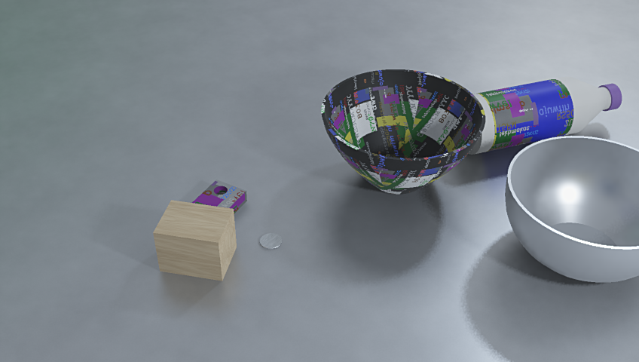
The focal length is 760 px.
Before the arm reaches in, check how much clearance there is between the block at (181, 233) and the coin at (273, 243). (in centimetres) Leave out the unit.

2.2

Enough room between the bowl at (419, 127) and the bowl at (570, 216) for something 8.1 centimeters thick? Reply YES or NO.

NO.

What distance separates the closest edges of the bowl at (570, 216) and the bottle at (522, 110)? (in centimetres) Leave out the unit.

7.3

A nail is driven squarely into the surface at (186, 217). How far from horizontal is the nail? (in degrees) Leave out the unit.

90

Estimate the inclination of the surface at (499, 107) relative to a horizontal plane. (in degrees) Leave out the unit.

29

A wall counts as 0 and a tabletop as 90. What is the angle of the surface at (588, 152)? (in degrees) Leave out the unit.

5

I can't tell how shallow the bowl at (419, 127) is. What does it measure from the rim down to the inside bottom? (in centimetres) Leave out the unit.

7.7

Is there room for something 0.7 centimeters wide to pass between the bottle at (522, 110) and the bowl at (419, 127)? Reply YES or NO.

YES.

